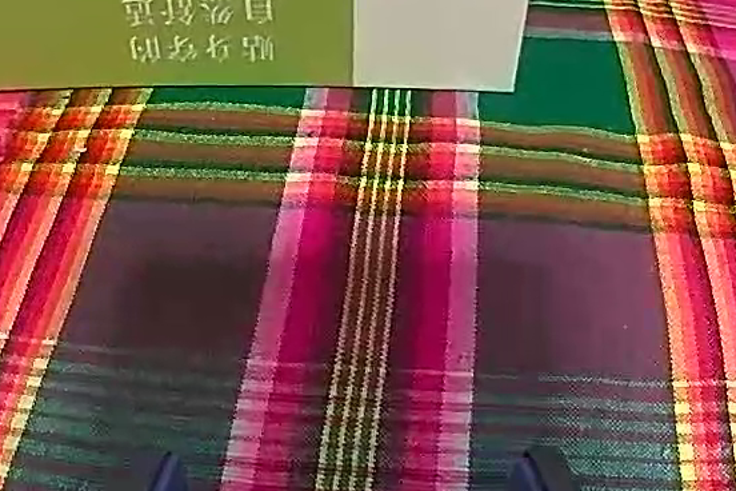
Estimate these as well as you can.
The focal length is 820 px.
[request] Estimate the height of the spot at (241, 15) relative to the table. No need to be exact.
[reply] approx. 2 cm
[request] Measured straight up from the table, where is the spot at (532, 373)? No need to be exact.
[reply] approx. 0 cm
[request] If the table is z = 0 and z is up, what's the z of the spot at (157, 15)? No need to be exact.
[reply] approx. 2 cm
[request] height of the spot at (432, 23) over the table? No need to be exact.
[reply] approx. 2 cm
